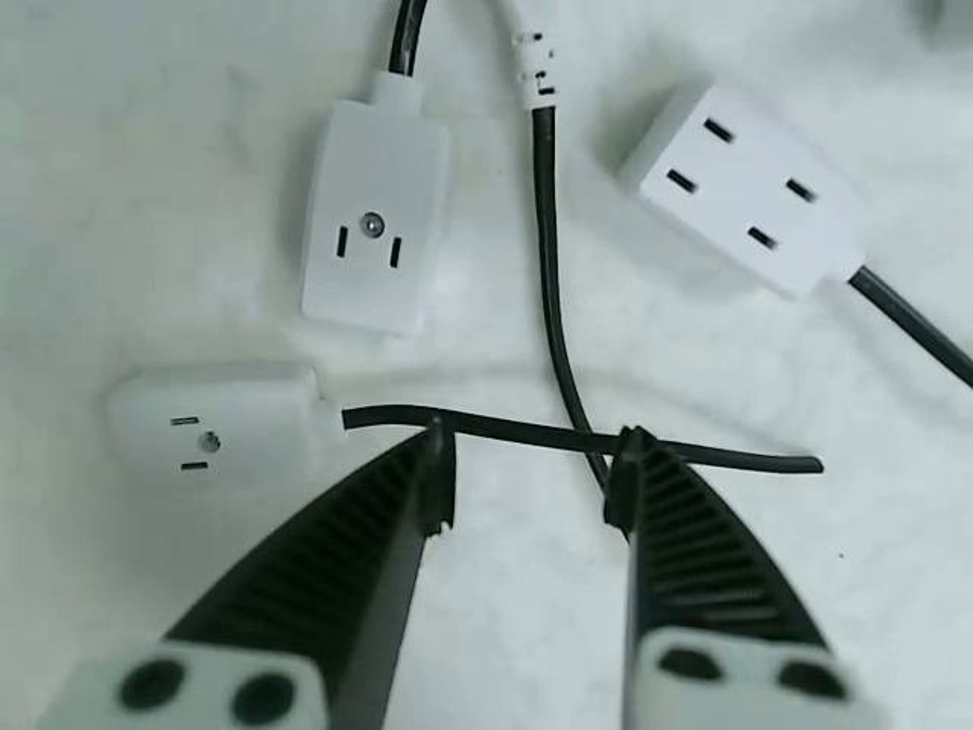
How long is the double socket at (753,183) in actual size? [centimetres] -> 5.7 cm
